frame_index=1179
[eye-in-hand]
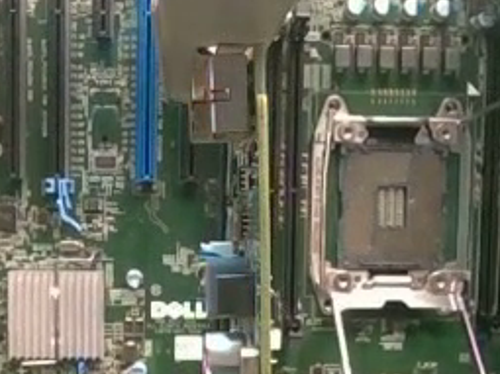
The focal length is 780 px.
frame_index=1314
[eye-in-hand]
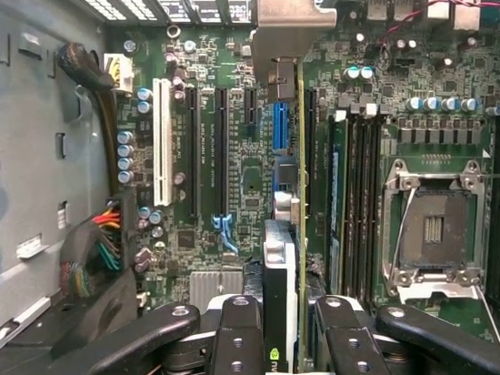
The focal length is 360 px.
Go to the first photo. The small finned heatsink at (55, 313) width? Around 4.4 cm
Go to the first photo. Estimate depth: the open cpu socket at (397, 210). Around 36.4 cm
